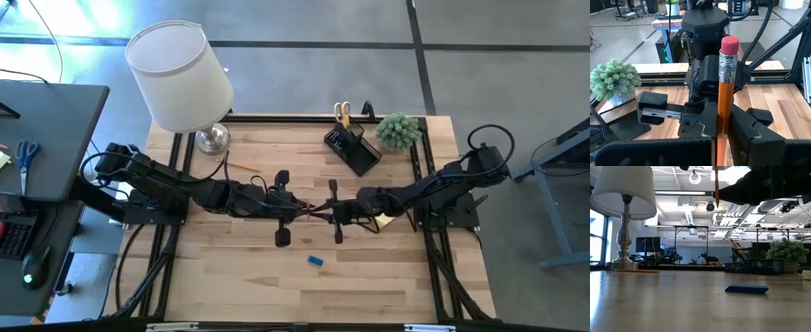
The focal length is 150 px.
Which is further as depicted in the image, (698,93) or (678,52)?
(678,52)

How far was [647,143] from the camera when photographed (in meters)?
0.035

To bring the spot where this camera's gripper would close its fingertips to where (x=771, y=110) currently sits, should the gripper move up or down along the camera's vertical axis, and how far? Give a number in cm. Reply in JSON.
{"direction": "down", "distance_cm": 6.9}

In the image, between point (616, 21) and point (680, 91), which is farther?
point (616, 21)

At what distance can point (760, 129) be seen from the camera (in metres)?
0.064

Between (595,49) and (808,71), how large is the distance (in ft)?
13.181

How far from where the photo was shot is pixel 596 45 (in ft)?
11.875

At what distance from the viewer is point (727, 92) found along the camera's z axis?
0.080m

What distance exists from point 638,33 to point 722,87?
14.727 feet

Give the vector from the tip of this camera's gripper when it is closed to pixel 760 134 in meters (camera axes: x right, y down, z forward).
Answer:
(0.006, 0.001, -0.049)

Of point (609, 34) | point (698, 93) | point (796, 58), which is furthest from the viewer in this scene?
point (609, 34)

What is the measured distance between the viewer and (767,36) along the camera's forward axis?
309.5cm

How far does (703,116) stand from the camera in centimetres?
8.0

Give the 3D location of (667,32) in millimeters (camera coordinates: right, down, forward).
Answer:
(-349, -529, 1611)

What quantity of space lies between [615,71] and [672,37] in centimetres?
139.6

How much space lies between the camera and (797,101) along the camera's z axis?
476mm

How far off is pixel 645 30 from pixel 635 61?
72.36 inches

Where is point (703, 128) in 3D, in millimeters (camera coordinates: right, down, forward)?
(1, 20, 66)

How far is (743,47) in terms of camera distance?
2740mm

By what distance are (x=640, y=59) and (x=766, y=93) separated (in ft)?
8.652

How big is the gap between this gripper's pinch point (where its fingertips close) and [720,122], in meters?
0.038

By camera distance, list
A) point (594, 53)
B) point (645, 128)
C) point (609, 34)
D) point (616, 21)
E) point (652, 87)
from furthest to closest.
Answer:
point (616, 21)
point (609, 34)
point (594, 53)
point (652, 87)
point (645, 128)

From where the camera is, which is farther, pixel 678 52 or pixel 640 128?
pixel 678 52

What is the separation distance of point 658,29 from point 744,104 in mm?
1370

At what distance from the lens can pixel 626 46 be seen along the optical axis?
335.3 centimetres

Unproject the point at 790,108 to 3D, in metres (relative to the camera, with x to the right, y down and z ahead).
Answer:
(0.288, 0.082, 0.456)

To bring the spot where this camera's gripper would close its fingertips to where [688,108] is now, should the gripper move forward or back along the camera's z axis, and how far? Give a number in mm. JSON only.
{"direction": "forward", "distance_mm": 93}
